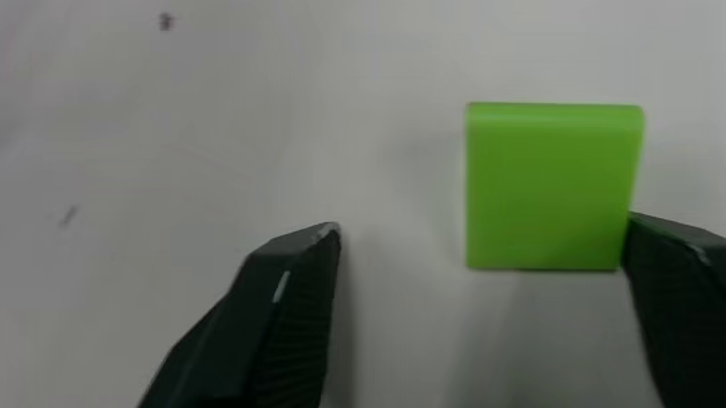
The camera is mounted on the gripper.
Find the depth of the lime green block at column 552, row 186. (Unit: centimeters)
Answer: 9.1 centimeters.
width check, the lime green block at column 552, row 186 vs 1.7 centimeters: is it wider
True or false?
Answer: True.
